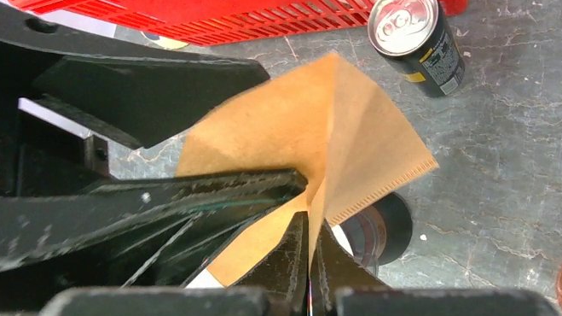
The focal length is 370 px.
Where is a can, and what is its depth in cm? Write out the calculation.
Pixel: (409, 31)
Edges: (383, 56), (450, 29)
Size in the image = sqrt((450 - 383)^2 + (56 - 29)^2) = 72 px
Real size: about 5.7 cm
Depth = focal length * real size / size in the image = 370 * 5.7 / 72 = 29.3 cm
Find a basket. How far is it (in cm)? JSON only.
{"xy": [205, 8], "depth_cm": 38.4}
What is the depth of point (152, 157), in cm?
61.5
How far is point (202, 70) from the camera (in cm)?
14.1
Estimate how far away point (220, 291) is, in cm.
3.4
